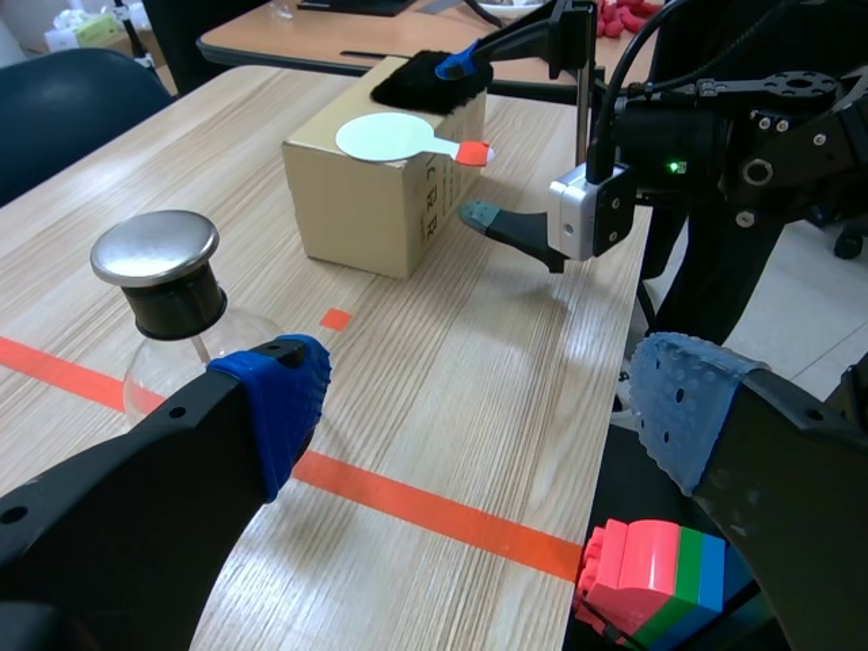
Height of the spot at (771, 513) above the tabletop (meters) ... 0.201
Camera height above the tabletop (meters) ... 0.285
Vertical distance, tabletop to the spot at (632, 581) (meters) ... 0.041
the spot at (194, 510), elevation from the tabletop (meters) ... 0.203
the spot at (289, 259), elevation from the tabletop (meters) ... 0.000
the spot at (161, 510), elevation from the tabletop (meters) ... 0.210
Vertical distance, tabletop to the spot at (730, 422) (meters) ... 0.205
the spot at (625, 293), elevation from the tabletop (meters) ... 0.000
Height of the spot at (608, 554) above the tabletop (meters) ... 0.034
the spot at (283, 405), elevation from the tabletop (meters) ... 0.197
